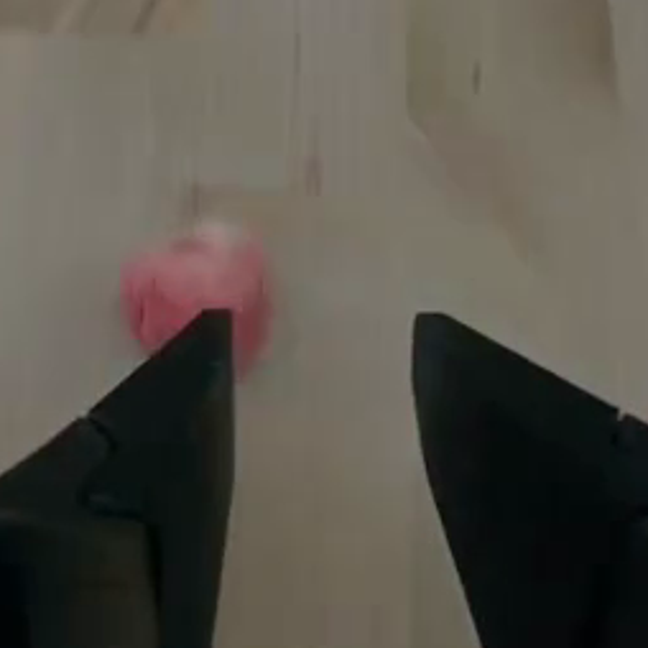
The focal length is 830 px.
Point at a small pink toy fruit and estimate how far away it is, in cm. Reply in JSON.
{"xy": [200, 274], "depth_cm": 15.9}
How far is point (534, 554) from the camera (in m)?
0.072
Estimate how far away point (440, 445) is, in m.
0.095
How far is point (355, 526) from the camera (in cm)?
15.7
